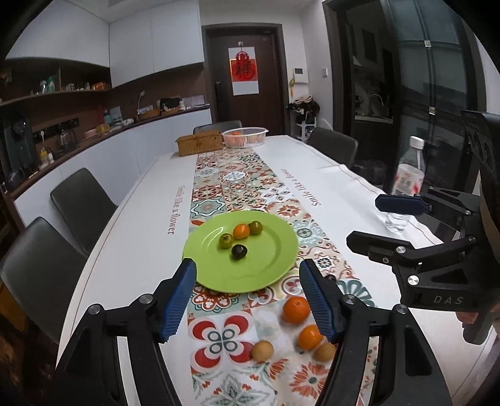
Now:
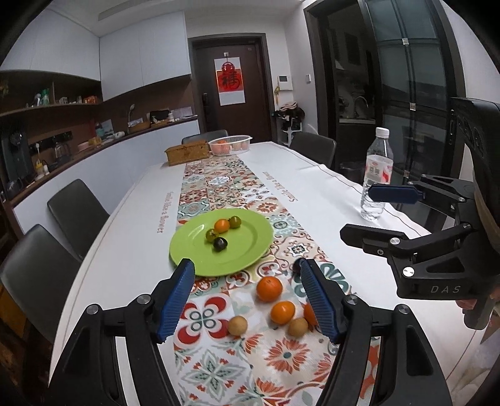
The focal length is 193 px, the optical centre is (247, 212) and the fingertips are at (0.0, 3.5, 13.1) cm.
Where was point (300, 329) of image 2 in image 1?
[329, 355]
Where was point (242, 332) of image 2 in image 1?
[268, 357]
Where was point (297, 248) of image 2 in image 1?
[323, 261]
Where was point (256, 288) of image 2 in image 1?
[282, 308]
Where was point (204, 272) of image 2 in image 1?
[223, 287]
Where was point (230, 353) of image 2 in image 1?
[253, 378]
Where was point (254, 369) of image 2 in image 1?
[279, 395]
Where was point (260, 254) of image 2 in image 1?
[286, 270]
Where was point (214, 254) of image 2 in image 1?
[232, 263]
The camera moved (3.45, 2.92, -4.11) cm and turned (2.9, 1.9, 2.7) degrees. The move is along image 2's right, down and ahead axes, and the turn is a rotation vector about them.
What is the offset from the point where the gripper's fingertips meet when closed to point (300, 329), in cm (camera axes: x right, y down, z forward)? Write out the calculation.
In image 1: (329, 355)
Lens distortion: too large to triangulate
Depth by eye ≈ 20.5 cm
Right of the camera ≈ 6.7 cm
Down from the camera ≈ 15.0 cm
Offset = (right, down, depth) - fingertips = (6.7, 15.0, 20.5) - (0.0, 3.5, 13.1) = (6.7, 11.5, 7.4) cm
Between the fingers? no
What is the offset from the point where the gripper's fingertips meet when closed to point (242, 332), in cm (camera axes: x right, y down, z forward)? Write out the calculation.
In image 1: (268, 357)
Lens distortion: too large to triangulate
Depth by eye ≈ 21.9 cm
Right of the camera ≈ -0.7 cm
Down from the camera ≈ 15.9 cm
Offset = (right, down, depth) - fingertips = (-0.7, 15.9, 21.9) - (0.0, 3.5, 13.1) = (-0.7, 12.4, 8.8) cm
Between the fingers? no
